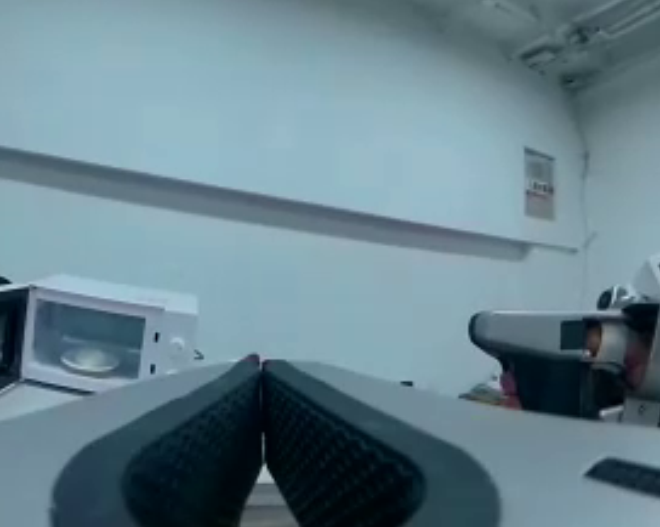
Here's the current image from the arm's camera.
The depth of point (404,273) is 2.46 metres.
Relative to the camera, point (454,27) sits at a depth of 2.43 metres.
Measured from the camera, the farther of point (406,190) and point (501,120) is point (501,120).
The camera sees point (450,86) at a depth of 2.40 metres.
